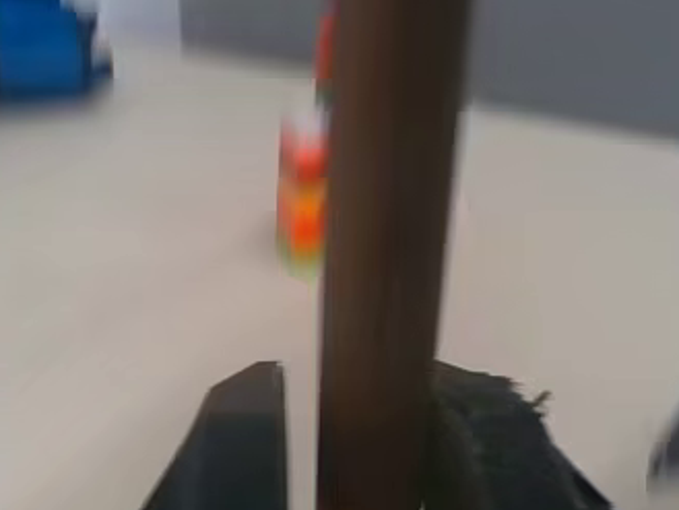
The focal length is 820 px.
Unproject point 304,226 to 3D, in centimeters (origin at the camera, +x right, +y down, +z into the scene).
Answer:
(-1.5, -1.2, 35.2)

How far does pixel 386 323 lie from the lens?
76 millimetres

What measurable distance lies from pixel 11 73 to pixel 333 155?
20.96 inches

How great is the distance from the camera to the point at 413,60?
68 mm

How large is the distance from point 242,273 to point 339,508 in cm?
27.6

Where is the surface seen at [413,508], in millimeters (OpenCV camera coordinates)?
(8, 28, 88)

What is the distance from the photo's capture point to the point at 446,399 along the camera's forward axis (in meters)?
0.083

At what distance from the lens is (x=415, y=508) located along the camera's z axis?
0.088m

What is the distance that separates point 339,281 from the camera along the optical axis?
7.7cm

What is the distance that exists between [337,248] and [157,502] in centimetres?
2.8

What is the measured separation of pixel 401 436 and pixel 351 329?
14mm

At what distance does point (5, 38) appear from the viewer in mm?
548

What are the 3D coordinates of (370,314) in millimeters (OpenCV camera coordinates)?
(3, 6, 76)

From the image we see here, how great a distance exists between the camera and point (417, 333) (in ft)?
0.256

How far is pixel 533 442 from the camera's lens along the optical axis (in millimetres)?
77

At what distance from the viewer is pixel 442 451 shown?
3.14 inches
